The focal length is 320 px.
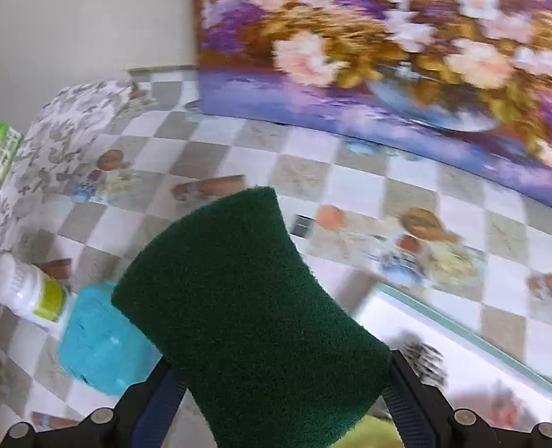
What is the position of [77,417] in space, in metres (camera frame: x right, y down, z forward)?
(-0.219, 0.199, 0.241)

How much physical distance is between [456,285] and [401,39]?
0.275 m

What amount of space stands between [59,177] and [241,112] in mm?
313

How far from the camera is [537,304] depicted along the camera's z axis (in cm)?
26.3

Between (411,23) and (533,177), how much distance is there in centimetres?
25.3

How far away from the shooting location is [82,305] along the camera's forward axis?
216 millimetres

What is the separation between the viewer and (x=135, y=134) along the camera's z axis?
1.461 ft

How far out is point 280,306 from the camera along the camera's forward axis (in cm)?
9.8

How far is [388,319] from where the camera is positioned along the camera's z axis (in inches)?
10.80

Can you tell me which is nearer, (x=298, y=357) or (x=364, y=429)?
(x=298, y=357)

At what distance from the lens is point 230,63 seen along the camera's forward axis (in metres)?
0.375

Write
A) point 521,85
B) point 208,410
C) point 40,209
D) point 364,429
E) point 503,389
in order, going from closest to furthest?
point 208,410 < point 364,429 < point 503,389 < point 521,85 < point 40,209

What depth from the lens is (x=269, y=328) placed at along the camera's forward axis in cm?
9.5

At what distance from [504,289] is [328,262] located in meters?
0.206

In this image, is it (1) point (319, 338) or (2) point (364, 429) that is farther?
(2) point (364, 429)

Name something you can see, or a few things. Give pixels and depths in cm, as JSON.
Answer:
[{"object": "white tray", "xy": [474, 343], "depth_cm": 23.6}, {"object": "dark green scouring sponge", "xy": [249, 333], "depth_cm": 9.4}, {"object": "green label", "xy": [50, 300], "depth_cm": 27.1}]

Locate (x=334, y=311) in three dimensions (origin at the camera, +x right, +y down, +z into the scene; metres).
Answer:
(0.020, 0.029, 0.102)

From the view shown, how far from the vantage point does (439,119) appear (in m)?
0.333
